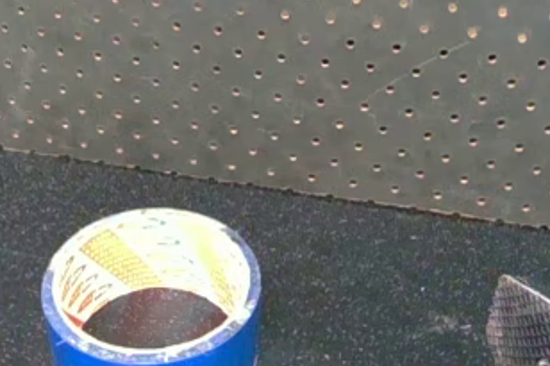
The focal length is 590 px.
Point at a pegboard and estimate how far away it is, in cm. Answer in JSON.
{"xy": [445, 13], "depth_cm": 31.4}
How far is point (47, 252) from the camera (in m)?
0.329
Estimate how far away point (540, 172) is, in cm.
33.6
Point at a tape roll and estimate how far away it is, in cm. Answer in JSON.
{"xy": [150, 281], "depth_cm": 30.1}
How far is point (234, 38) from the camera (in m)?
0.347
